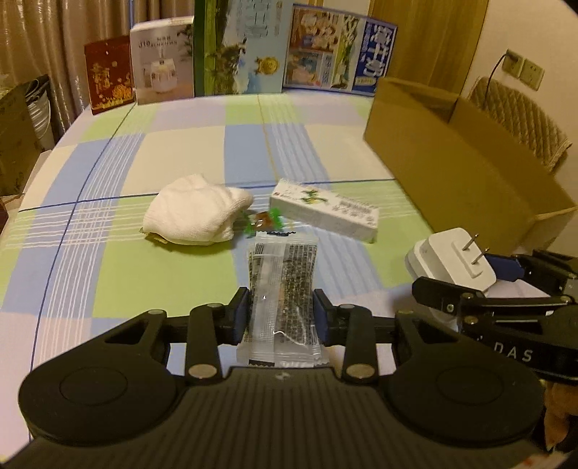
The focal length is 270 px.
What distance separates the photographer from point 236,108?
0.503 m

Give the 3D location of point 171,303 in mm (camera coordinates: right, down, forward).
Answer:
(-102, 69, 226)

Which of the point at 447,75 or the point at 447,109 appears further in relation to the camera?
the point at 447,75

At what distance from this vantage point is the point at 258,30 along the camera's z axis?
1.470 ft

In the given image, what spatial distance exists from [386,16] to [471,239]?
741mm

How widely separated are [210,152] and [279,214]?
17.1 centimetres

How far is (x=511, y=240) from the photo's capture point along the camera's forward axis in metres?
0.199

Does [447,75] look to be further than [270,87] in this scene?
Yes

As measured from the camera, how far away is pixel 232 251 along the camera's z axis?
275mm

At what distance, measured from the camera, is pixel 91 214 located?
28.5 cm

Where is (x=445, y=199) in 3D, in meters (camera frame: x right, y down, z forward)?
(0.204, -0.037, 0.293)

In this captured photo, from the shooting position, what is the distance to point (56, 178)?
322 mm

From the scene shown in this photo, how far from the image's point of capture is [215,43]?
0.447 m

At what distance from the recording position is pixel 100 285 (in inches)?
8.87

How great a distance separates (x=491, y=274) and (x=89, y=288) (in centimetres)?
36.0

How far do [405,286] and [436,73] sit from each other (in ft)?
2.856

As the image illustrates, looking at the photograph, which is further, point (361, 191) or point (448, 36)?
point (448, 36)
